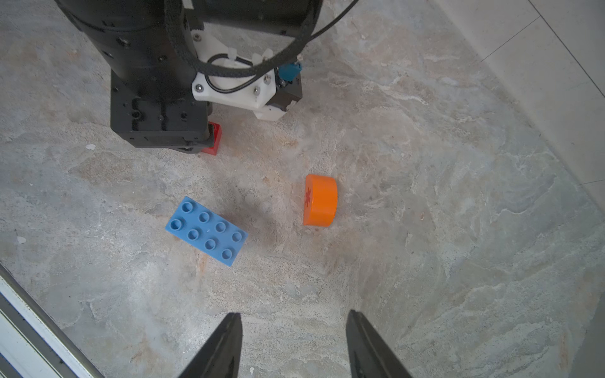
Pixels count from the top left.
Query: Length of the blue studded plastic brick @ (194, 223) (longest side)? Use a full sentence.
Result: From one end to the other, the blue studded plastic brick @ (194, 223) is roughly 6.4 centimeters.
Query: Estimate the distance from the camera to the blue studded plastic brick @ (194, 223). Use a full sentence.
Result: Relative to the camera, the blue studded plastic brick @ (194, 223) sits at a depth of 18.7 centimeters.
